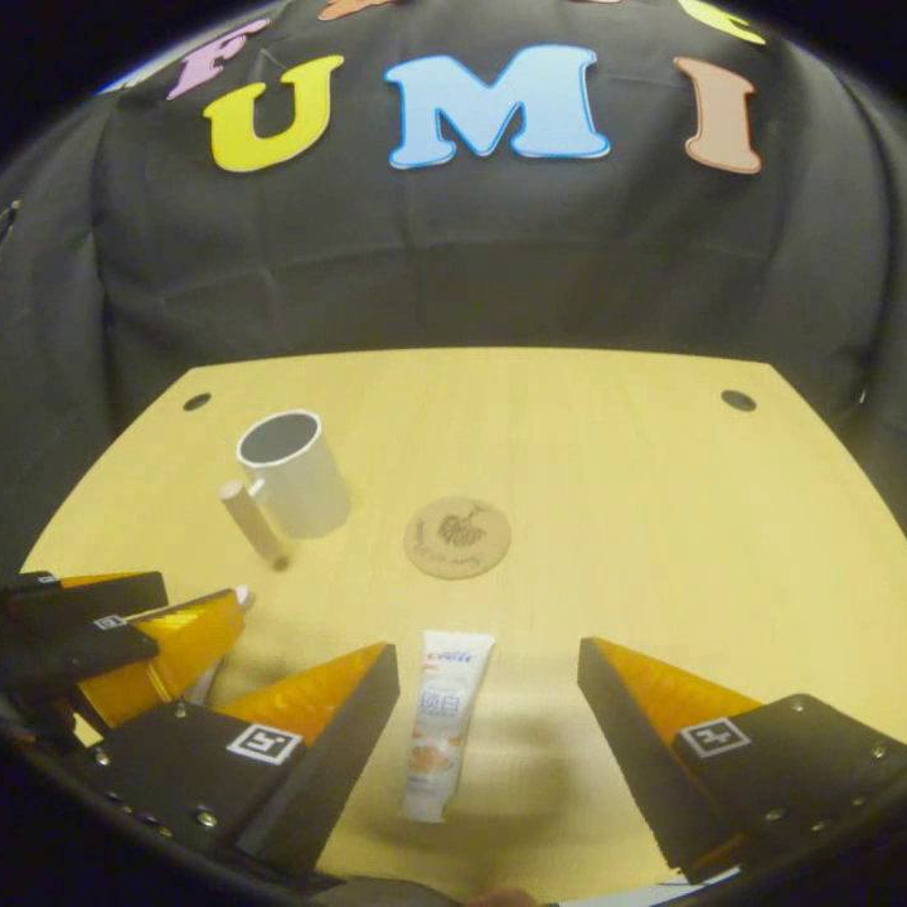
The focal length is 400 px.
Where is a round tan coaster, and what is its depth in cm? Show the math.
Location: (456, 533)
Endpoints: (405, 537), (509, 537)
Span in pixels = 509 − 405 = 104 px
Real span ≈ 9.2 cm
Distance from the camera = focal length × real span / span in pixels = 400 × 9.2 / 104 = 35.4 cm
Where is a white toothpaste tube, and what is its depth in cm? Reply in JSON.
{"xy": [456, 650], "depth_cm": 24.7}
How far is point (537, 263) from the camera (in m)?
0.573
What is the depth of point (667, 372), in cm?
58.4
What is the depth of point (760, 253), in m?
0.484
